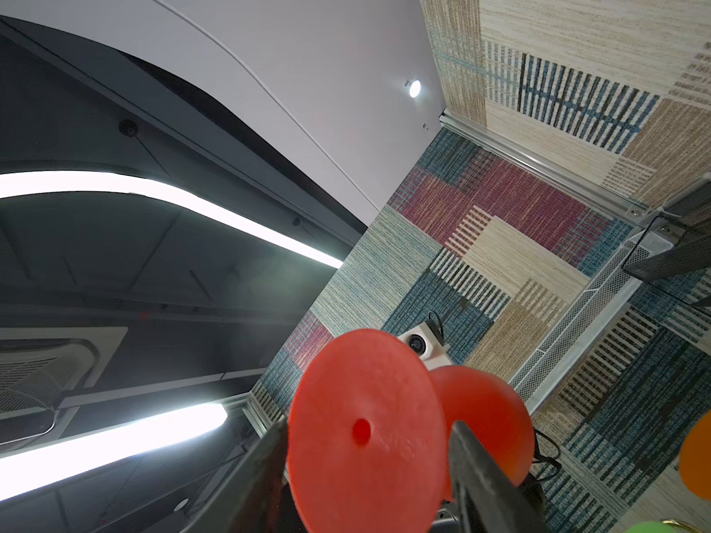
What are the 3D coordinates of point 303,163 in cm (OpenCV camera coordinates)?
(-35.7, -67.5, 210.0)

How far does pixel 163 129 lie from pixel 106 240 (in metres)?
0.964

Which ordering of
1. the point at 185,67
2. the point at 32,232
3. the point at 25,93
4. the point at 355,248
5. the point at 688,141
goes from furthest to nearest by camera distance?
the point at 32,232
the point at 25,93
the point at 185,67
the point at 355,248
the point at 688,141

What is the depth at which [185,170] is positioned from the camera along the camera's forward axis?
2.231 m

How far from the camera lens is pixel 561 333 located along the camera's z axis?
618 millimetres

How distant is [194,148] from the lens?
1.986m

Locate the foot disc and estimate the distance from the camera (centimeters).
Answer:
[361,429], 11.6 centimeters

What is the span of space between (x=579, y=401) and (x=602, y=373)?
77mm

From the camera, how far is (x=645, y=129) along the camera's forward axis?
1.544 feet

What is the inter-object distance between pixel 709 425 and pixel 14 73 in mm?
2513

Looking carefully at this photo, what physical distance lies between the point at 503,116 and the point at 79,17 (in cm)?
138.6

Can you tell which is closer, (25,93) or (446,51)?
(446,51)

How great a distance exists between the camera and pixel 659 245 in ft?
1.841

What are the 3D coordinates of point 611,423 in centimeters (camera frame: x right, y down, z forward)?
(54.3, 31.2, 61.5)

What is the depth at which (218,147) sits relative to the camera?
208.7 centimetres

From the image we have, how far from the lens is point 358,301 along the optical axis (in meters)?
0.889

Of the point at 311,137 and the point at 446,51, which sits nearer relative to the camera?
the point at 446,51

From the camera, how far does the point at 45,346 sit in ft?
5.423
